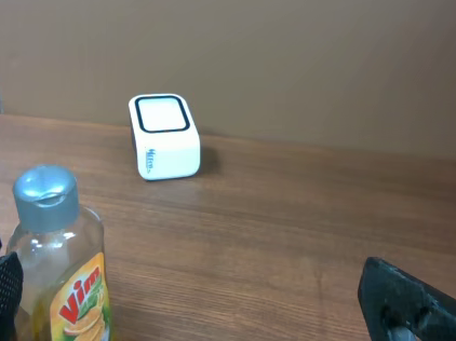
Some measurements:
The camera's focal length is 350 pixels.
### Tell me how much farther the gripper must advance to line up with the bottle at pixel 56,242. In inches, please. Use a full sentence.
Along the tool axis, the bottle at pixel 56,242 sits beyond the tool tip by 3.0 in.

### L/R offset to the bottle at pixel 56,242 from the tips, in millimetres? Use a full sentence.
To line the gripper up with the bottle at pixel 56,242, it needs to move 72 mm to the left.

